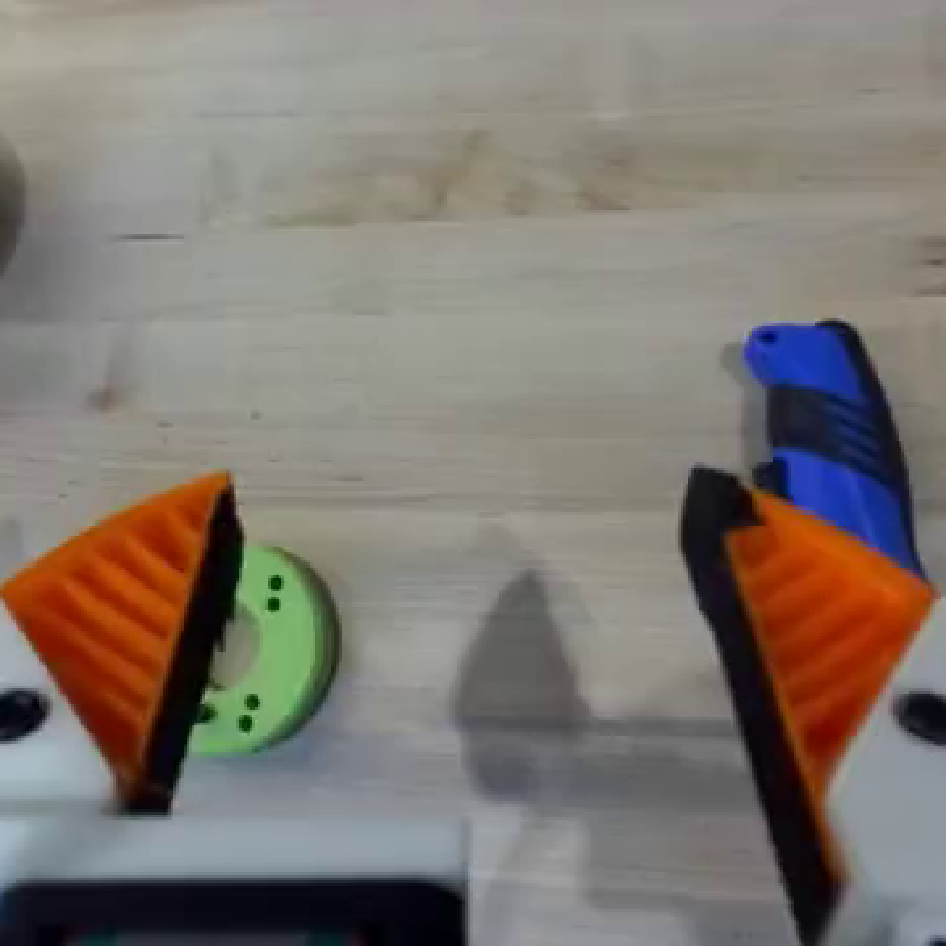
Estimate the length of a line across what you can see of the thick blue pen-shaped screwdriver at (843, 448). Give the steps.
True span ≈ 4.7 cm
Opposite edges: (764, 461), (896, 441)
Apparent span = √((896 - 764)² + (461 - 441)²) = 134 px
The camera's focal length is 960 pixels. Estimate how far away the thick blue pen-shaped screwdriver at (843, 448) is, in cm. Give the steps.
Distance from the camera = focal length × true span / apparent span = 960 × 4.7 / 134 = 33.7 cm
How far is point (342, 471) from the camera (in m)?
0.426
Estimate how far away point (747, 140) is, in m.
0.425
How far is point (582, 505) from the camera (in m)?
0.401
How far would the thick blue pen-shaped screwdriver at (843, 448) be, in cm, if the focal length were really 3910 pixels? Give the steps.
Distance from the camera = focal length × true span / apparent span = 3910 × 4.7 / 134 = 137.1 cm
